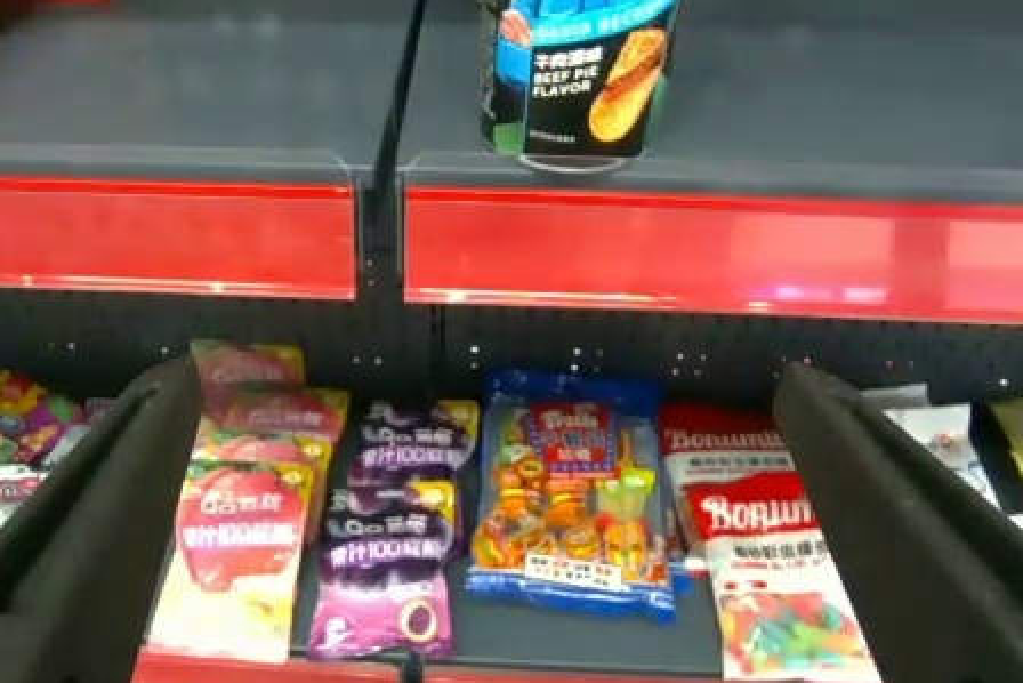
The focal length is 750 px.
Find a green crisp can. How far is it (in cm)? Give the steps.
Pixel: (578, 49)
Edges: (485, 82), (665, 82)
Apparent size = 665 - 485 = 180 px
Real size: about 5.9 cm
Depth = focal length * real size / apparent size = 750 * 5.9 / 180 = 24.6 cm
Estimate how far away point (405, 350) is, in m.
0.70
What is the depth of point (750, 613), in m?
0.57
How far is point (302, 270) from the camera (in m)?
0.27
